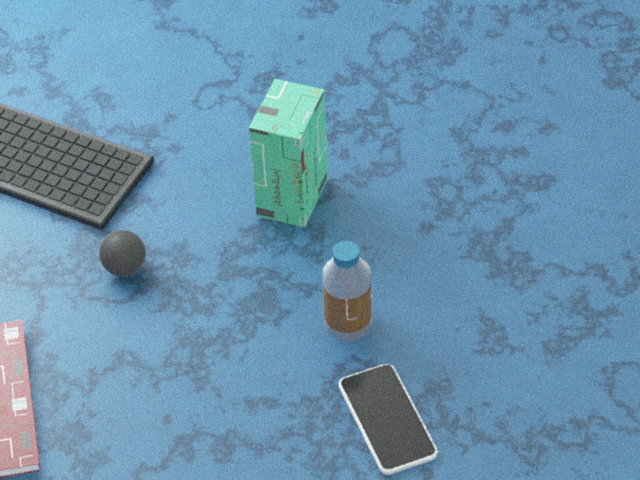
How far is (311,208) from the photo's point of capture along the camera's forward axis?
235.6 centimetres

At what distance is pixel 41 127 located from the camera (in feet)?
8.051

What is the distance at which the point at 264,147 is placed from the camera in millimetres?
2262

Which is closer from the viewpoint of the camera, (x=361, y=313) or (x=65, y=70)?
(x=361, y=313)

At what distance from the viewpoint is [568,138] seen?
7.990 feet

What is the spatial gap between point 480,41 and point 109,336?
68.1 cm

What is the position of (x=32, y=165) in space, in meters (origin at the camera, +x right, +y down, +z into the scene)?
(-0.365, -0.095, 2.410)

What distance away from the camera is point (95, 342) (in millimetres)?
2237

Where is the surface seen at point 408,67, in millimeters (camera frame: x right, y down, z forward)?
(118, -230, 2532)

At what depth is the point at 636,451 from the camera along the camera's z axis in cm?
211.1

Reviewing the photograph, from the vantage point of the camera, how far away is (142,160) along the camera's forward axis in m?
2.413

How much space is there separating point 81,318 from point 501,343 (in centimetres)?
49.9

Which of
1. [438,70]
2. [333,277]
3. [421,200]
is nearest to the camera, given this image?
[333,277]

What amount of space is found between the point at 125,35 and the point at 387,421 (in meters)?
0.746

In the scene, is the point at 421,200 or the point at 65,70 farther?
the point at 65,70

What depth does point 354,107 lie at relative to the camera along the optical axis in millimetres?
2485

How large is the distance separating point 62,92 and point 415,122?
0.472 metres
